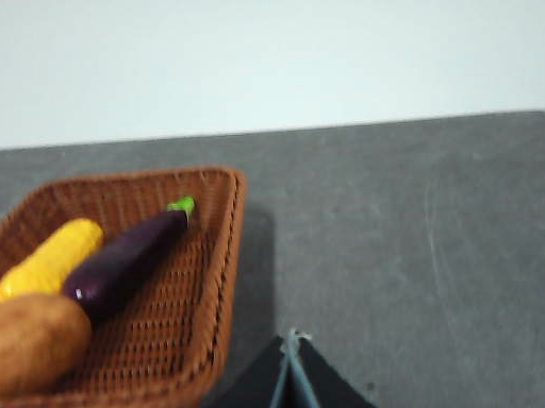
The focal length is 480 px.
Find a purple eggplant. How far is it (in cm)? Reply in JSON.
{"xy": [112, 273], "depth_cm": 33.6}
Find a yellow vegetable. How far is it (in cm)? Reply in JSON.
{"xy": [77, 239], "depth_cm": 38.2}
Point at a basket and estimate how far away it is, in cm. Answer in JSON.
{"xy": [154, 358], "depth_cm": 31.6}
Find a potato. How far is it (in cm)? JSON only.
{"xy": [7, 351], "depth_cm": 25.8}
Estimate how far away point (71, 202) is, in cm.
44.5
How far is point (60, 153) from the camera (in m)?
0.702
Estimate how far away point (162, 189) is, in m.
0.449
